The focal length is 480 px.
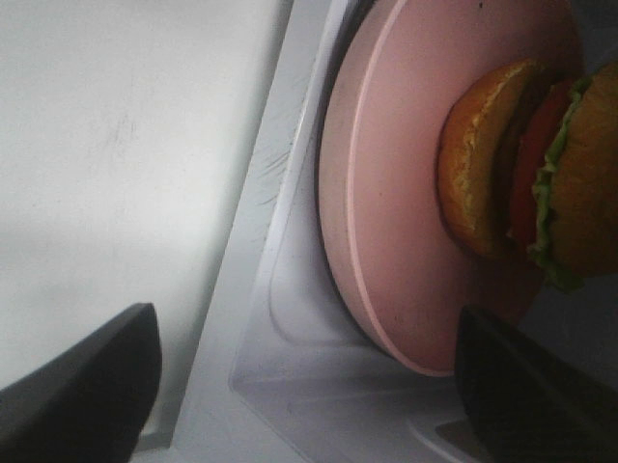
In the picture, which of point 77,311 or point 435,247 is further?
point 435,247

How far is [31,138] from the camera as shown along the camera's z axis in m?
0.183

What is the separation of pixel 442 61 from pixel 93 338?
0.726 ft

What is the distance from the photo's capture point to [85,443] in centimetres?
8.2

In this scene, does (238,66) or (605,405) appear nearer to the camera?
(605,405)

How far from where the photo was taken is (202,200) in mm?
232

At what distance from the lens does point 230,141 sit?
236mm

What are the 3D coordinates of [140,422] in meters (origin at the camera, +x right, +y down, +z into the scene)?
(-0.037, 0.046, 0.108)

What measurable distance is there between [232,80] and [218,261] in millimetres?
90

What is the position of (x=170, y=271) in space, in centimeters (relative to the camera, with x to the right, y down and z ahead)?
(-6.5, 2.8, 22.8)

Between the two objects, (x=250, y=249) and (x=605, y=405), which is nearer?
(x=605, y=405)

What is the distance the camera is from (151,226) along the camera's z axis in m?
0.218

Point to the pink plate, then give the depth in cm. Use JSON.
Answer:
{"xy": [396, 203], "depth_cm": 25.1}

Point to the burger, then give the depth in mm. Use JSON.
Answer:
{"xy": [521, 164], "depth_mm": 239}

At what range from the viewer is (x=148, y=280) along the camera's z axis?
22.2cm

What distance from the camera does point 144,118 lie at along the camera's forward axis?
20.8cm

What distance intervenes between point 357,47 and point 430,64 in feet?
0.226

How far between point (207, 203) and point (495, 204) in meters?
0.153

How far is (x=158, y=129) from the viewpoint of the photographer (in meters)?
0.213
